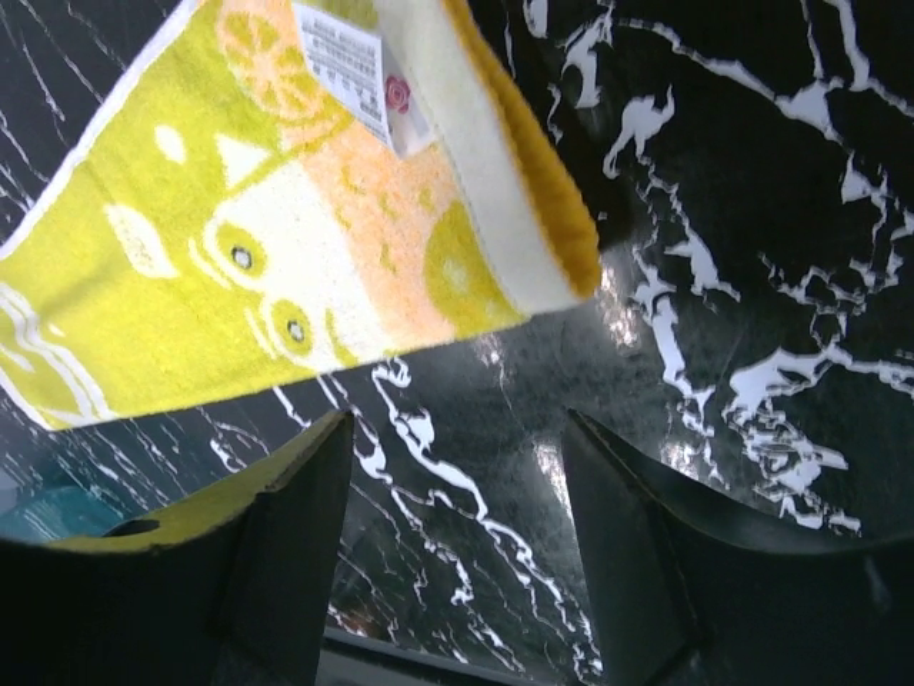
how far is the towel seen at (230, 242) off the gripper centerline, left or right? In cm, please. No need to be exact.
left by 9 cm
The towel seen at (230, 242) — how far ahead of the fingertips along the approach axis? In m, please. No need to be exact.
0.09 m
